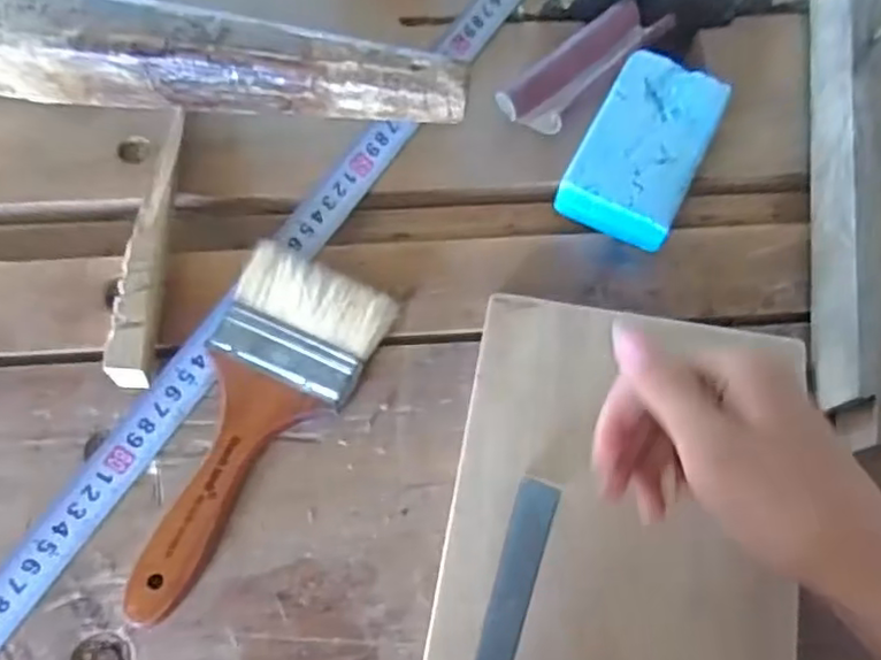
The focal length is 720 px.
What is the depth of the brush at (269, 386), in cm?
34.2
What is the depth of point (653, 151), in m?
0.373
